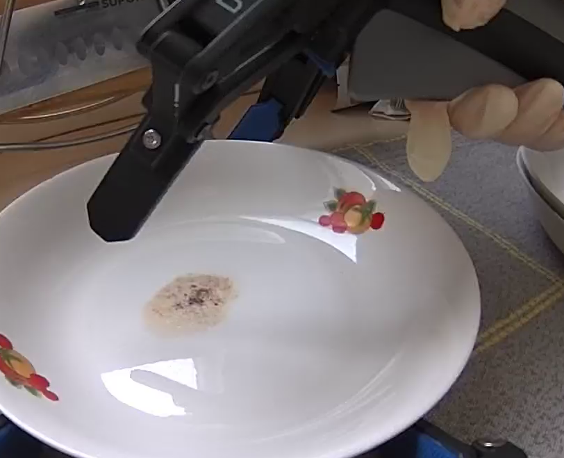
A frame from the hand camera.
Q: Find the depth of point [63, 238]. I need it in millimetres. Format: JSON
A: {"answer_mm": 185}
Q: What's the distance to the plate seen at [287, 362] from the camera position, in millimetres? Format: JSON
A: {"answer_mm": 162}
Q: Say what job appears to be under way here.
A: It looks like a dirty plate is being handled with grippers, probably so it can be cleaned.
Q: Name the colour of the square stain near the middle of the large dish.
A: It's brownish, but an irregular blotch, not square.
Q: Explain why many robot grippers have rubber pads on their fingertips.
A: Rubber adds friction and a little give, so objects are less likely to slip or get damaged.
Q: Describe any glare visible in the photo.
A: Bright reflections on the glossy plate.
